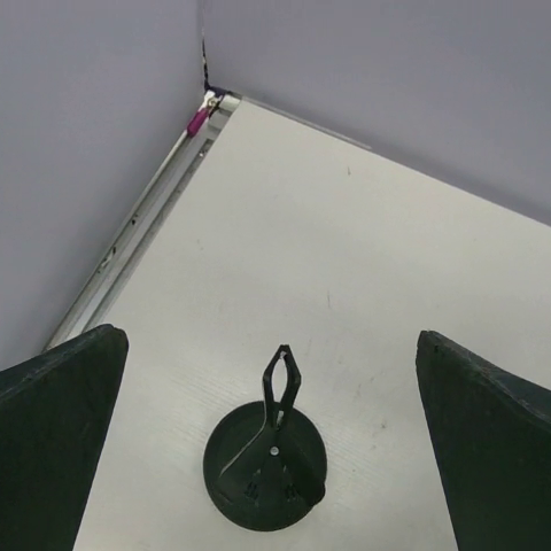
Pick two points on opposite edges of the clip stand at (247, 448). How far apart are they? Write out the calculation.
Physical span ≈ 10.4 cm
Edge pixels: (203, 463), (314, 426)
Span in pixels = √((314 − 203)² + (463 − 426)²) = 117 px
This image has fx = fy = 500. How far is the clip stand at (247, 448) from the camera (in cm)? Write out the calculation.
Distance from the camera = focal length × physical span ÷ span in pixels = 500 × 10.4 ÷ 117 = 44.4 cm
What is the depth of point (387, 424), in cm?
46.8
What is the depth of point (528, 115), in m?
0.464
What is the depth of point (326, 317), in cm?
50.4
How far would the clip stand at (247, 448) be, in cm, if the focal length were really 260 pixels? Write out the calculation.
Distance from the camera = focal length × physical span ÷ span in pixels = 260 × 10.4 ÷ 117 = 23.1 cm
